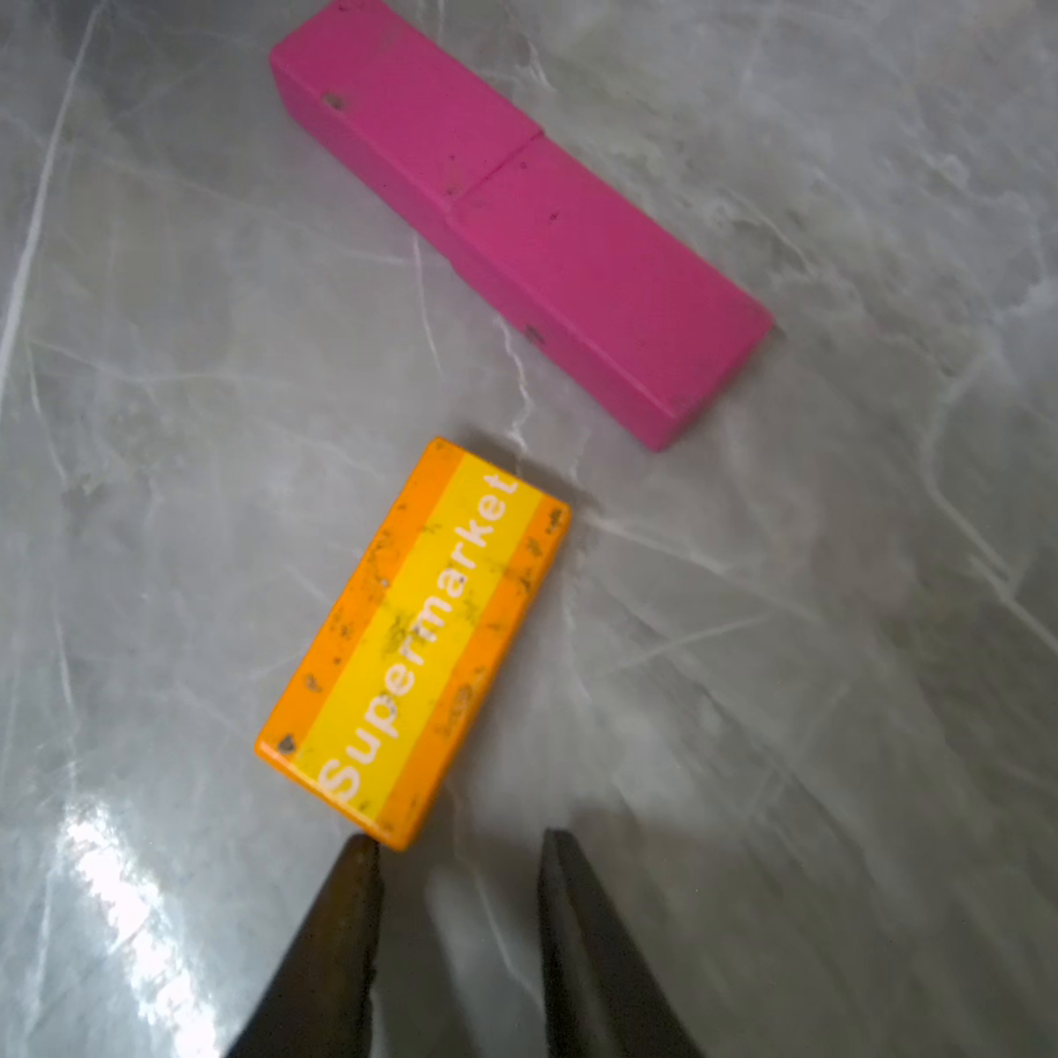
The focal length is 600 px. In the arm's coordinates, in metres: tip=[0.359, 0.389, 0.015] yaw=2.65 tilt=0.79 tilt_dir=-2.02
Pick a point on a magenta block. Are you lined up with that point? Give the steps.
Magenta block: at (637, 317)
Spot straight below the gripper: (464, 861)
Offset right in the image: about 0.032 m
Offset up in the image: about 0.086 m
Image right, in the arm's axes = (cos(yaw), sin(yaw)) = (cos(2.65), sin(2.65)) = (-0.882, 0.472)
Image up, in the arm's axes = (-sin(yaw), cos(yaw)) = (-0.472, -0.882)
Move = offset right * image right + offset up * image up = 0.032 * (-0.882, 0.472) + 0.086 * (-0.472, -0.882) = (-0.069, -0.061) m
New position = tip + move = (0.359, 0.389) + (-0.069, -0.061) = (0.290, 0.328) m
Length of the move = sqrt((-0.069)^2 + (-0.061)^2) = 0.092 m
Lined up (within 0.02 m)? 0.092 >= 0.02, so no
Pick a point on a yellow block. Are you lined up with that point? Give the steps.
Yellow block: at (373, 714)
Spot straight below the gripper: (464, 861)
Offset right in the image: about -0.014 m
Offset up in the image: about 0.021 m
Image right, in the arm's axes = (cos(yaw), sin(yaw)) = (cos(2.65), sin(2.65)) = (-0.882, 0.472)
Image up, in the arm's axes = (-sin(yaw), cos(yaw)) = (-0.472, -0.882)
Move = offset right * image right + offset up * image up = -0.014 * (-0.882, 0.472) + 0.021 * (-0.472, -0.882) = (0.002, -0.025) m
New position = tip + move = (0.359, 0.389) + (0.002, -0.025) = (0.361, 0.364) m
Length of the move = sqrt(0.002^2 + (-0.025)^2) = 0.025 m
Lined up (within 0.02 m)? 0.025 >= 0.02, so no
